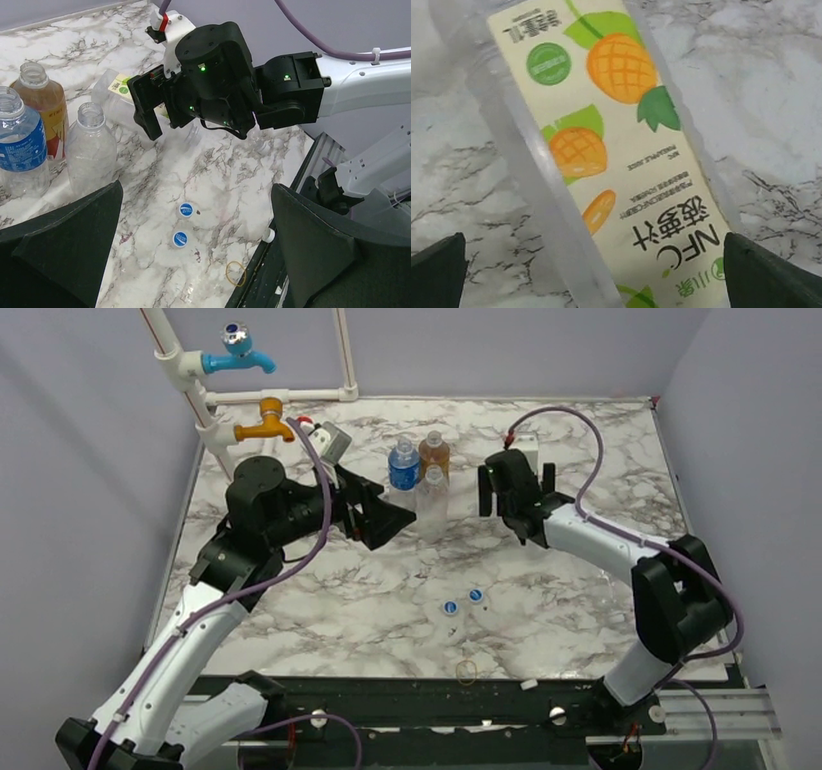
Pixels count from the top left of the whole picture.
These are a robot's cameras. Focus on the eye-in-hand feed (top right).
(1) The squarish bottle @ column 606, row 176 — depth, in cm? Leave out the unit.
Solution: 16.2
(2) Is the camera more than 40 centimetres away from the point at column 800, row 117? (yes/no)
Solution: No.
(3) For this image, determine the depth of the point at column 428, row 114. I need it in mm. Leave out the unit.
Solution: 239
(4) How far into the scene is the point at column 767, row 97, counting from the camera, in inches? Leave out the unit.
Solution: 10.7
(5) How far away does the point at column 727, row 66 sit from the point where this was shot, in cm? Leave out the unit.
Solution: 27.2
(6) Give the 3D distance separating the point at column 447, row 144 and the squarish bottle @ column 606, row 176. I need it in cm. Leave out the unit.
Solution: 11.8
